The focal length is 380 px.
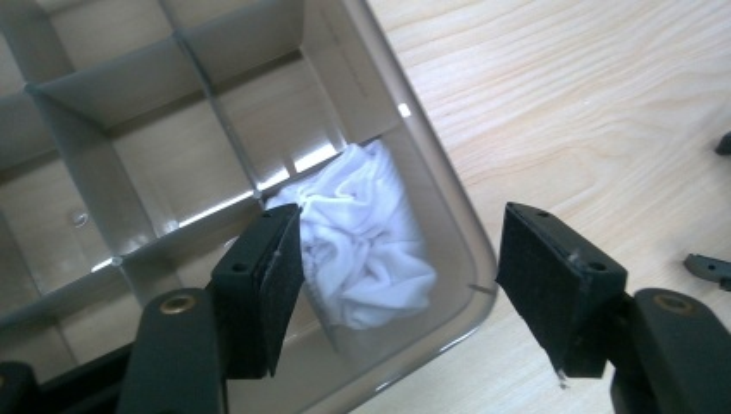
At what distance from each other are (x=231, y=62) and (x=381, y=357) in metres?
0.16

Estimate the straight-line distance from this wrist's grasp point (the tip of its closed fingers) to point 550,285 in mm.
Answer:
46

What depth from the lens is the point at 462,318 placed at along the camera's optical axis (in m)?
0.13

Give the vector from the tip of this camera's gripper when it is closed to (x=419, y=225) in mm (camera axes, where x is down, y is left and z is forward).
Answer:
(0, -14, 51)

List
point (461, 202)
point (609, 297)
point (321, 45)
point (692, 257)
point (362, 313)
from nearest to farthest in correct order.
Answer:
point (609, 297) → point (461, 202) → point (362, 313) → point (321, 45) → point (692, 257)

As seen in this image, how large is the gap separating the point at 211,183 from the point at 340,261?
9.1cm

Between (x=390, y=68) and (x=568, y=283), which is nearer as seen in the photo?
(x=568, y=283)

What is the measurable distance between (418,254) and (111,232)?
126mm

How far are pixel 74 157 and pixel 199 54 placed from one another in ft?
0.23

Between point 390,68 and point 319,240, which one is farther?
point 319,240

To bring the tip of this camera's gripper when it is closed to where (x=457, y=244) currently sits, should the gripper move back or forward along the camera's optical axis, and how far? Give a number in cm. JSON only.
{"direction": "forward", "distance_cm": 2.4}

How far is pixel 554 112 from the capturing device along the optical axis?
235mm

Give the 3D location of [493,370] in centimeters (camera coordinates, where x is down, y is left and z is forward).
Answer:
(9.4, -7.4, 21.5)

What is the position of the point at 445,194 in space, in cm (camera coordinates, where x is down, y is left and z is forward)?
(-0.5, -2.9, 13.5)

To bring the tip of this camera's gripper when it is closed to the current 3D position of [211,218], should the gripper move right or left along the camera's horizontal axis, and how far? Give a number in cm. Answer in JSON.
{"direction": "left", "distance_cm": 7.3}

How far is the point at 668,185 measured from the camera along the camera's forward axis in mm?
244

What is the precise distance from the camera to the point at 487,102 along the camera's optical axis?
0.23 m

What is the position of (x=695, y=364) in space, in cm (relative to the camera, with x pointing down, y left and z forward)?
(2.2, -4.6, 5.2)

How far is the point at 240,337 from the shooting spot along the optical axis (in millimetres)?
71

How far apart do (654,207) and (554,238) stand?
0.22 metres

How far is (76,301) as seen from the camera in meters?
0.18

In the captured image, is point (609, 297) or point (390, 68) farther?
point (390, 68)

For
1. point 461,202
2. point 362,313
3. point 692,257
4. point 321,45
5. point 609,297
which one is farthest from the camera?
point 692,257

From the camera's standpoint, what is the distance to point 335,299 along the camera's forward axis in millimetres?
157

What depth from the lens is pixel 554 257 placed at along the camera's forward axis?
0.253 feet

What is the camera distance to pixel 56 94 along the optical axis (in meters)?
0.15

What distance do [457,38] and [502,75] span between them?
3.6cm
